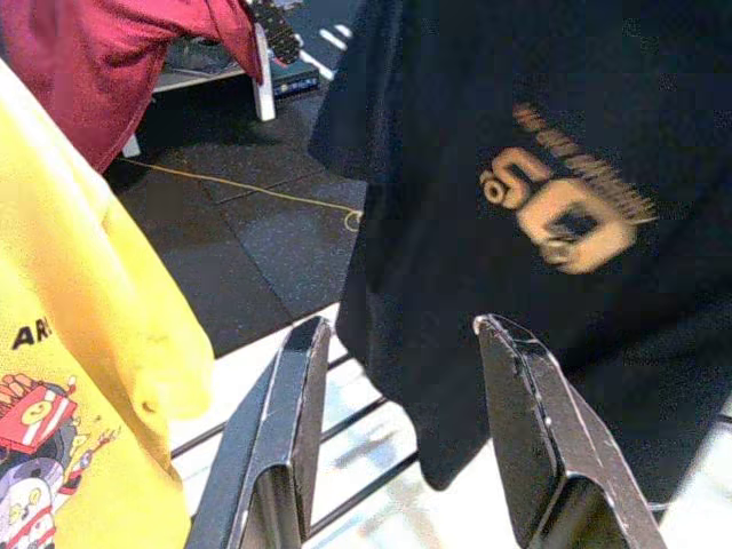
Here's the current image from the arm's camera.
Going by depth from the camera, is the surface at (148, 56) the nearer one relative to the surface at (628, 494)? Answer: no
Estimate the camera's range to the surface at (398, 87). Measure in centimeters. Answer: 39.4
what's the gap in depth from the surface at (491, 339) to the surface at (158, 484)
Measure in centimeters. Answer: 30.1
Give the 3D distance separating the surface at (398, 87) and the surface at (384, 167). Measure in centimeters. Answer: 7.2
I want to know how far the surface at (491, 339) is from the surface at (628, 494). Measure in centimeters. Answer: 4.3
